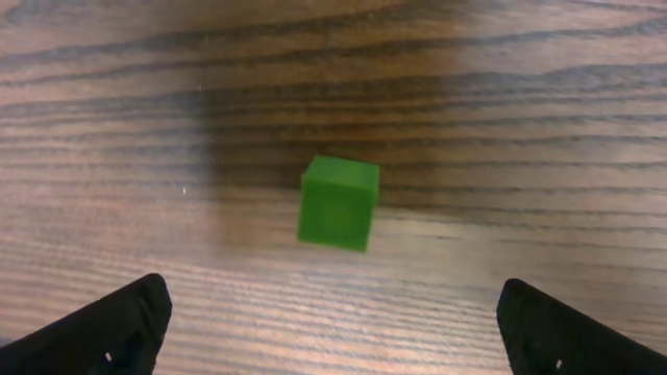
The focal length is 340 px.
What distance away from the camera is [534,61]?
0.381 ft

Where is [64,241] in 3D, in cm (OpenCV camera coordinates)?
(-13.6, 2.5, 17.0)

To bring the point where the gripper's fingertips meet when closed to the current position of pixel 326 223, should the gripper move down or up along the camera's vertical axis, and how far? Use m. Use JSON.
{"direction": "up", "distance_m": 0.018}

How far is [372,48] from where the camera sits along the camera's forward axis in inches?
4.77

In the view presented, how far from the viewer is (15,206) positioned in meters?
0.166

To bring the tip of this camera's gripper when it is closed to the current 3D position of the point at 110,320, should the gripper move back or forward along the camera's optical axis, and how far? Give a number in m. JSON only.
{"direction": "back", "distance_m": 0.026}

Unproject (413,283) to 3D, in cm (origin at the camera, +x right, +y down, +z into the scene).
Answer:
(3.6, 4.2, 15.5)

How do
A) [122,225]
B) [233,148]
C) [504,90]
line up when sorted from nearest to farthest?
1. [504,90]
2. [233,148]
3. [122,225]

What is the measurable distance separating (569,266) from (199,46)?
0.571ft

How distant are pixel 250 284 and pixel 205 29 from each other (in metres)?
0.114

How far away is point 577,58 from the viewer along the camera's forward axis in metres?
0.114

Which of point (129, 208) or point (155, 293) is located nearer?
point (155, 293)

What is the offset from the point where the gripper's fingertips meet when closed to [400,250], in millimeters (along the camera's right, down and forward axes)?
(29, -3, 52)

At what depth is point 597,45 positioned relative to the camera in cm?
11.2

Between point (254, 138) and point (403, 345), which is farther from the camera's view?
point (403, 345)

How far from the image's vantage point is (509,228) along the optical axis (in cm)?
14.0

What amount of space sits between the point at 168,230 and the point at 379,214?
10.0 cm

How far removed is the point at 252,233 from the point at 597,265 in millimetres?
149

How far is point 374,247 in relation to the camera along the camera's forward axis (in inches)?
5.94

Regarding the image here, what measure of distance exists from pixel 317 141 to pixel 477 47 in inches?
2.62

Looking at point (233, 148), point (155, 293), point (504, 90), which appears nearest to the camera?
point (155, 293)

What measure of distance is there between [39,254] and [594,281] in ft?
0.876

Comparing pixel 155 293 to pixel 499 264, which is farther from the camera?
pixel 499 264

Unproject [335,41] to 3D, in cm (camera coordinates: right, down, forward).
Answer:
(0.0, -5.4, 12.2)

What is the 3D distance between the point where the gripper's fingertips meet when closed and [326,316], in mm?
78

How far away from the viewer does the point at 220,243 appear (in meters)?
0.160

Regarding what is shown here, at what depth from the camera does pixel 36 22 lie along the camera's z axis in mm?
132
